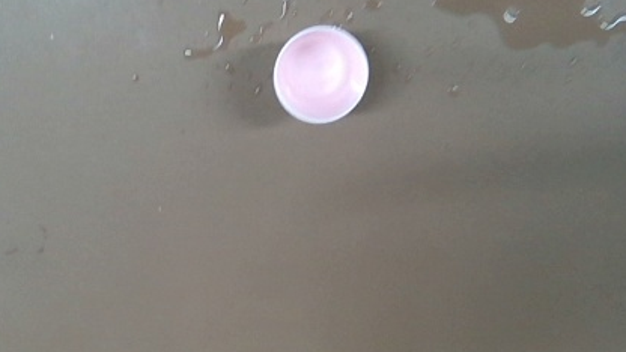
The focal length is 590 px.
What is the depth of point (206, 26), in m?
0.545
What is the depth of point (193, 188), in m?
0.598
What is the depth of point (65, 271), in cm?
63.2
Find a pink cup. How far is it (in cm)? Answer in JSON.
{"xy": [322, 69], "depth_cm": 51.4}
